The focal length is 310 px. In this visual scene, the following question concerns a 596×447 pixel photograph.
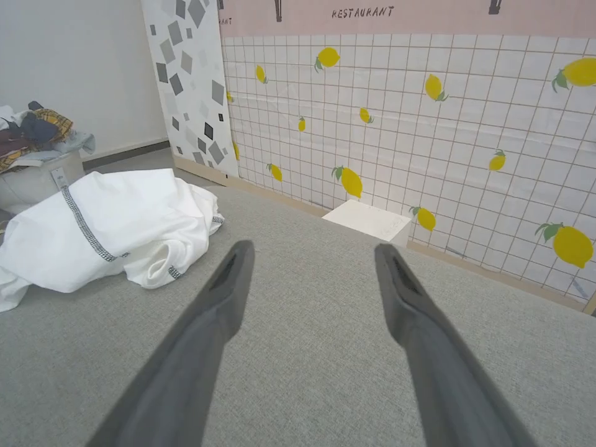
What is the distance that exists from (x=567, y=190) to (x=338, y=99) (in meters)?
0.621

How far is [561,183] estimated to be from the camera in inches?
25.20

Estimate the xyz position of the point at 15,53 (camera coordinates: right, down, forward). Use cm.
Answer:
(-132.3, -79.5, 137.0)

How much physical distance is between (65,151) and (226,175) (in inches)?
26.04

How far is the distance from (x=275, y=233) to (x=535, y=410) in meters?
0.325

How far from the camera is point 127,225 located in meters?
0.356

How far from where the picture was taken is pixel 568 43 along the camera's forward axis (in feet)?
1.797

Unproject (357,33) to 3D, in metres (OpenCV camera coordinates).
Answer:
(0.159, -0.506, 0.798)

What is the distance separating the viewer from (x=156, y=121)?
6.434ft

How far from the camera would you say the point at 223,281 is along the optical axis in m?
0.088

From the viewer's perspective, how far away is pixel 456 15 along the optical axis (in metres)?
0.647

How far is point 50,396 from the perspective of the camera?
0.230 meters

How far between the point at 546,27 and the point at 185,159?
1532 millimetres

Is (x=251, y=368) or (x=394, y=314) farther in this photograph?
(x=251, y=368)

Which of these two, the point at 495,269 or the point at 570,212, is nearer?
the point at 570,212

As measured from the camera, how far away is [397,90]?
2.606 feet

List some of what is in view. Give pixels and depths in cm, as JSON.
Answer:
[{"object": "lemon-print tiled wall", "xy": [465, 124], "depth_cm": 72.2}]

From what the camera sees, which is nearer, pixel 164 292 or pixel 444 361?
pixel 444 361
